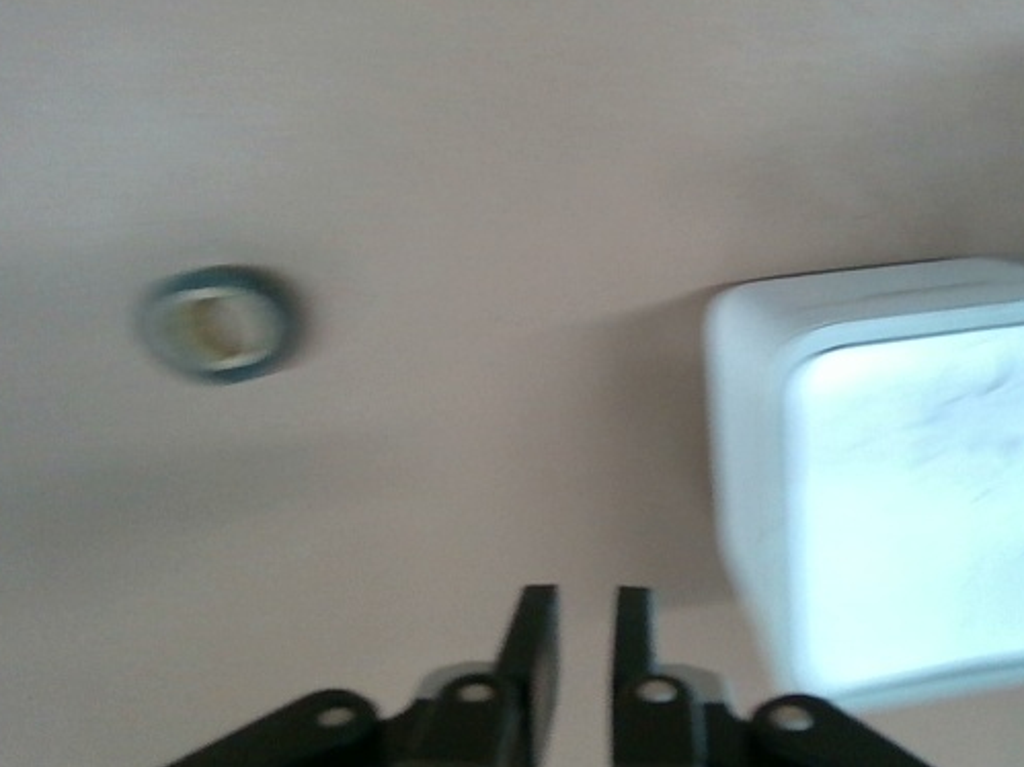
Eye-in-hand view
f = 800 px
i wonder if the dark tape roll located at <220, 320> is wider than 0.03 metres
yes
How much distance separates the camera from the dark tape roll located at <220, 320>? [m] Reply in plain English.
Close to 0.340 metres.
